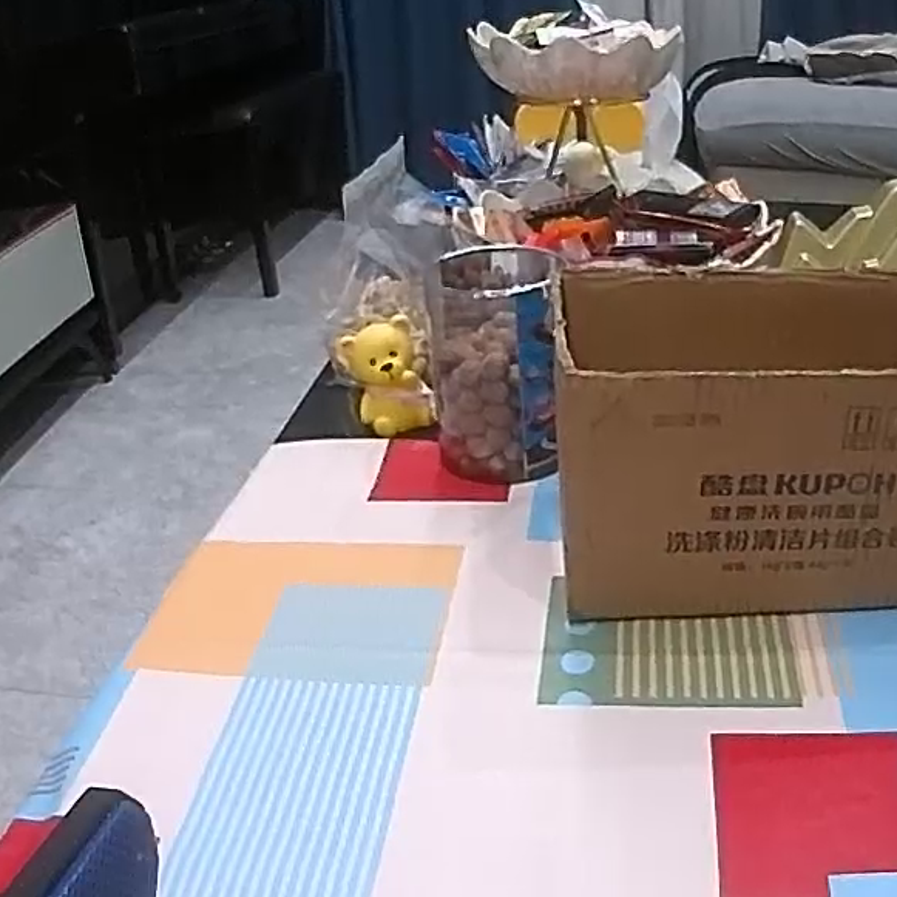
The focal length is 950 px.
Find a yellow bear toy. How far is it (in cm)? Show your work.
Pixel: (380, 358)
Endpoints: (369, 322), (397, 435)
Span in the image = sqrt((397 - 369)**2 + (435 - 322)**2) = 116 px
Real span ~ 8.7 cm
Depth = focal length * real span / span in the image = 950 * 8.7 / 116 = 71.2 cm
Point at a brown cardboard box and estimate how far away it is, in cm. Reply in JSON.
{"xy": [740, 420], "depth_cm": 45.0}
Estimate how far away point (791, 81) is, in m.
2.083
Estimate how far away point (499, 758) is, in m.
0.442
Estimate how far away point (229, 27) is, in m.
1.961
